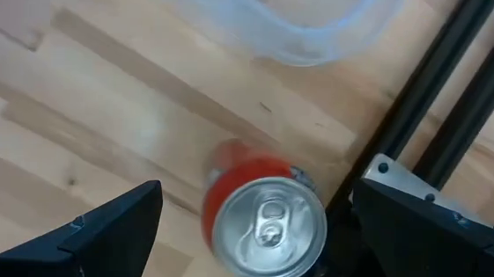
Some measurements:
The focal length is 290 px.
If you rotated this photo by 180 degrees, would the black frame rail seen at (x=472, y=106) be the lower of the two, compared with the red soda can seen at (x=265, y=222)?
yes

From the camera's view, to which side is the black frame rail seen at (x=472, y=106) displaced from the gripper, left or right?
right

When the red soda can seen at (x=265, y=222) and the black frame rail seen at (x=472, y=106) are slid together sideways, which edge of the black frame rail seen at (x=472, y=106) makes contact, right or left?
left

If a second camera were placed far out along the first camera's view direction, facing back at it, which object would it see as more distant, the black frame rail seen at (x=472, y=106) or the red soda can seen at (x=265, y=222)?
the red soda can

